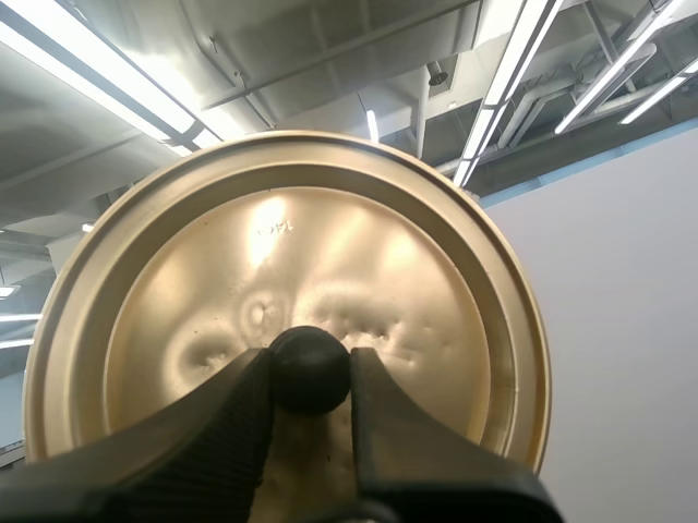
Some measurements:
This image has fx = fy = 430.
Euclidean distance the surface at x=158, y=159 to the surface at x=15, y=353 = 3.3 m.
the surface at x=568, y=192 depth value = 0.5 m.
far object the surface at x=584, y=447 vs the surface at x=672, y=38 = The surface at x=672, y=38.
